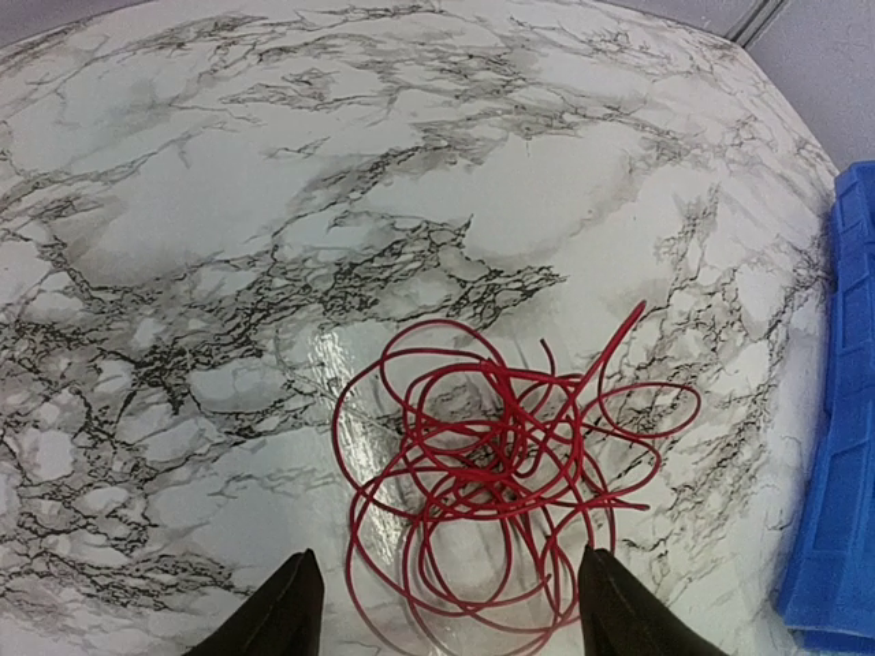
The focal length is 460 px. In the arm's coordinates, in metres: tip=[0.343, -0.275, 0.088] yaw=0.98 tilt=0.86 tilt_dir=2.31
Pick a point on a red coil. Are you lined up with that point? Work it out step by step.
Red coil: at (481, 479)
Spot straight below the gripper: (396, 554)
Error right in the picture ~ 0.033 m
Error up in the picture ~ 0.029 m
Picture right, in the arm's axes = (cos(yaw), sin(yaw)) = (cos(0.98), sin(0.98)) = (0.557, 0.830)
Picture up, in the arm's axes = (-sin(yaw), cos(yaw)) = (-0.830, 0.557)
Move = error right * picture right + error up * picture up = 0.033 * (0.557, 0.830) + 0.029 * (-0.830, 0.557) = (-0.006, 0.044) m
New position = tip + move = (0.343, -0.275) + (-0.006, 0.044) = (0.337, -0.231) m
Distance to move = sqrt((-0.006)**2 + 0.044**2) = 0.044 m
Lined up (within 0.02 m)? 0.044 >= 0.02, so no
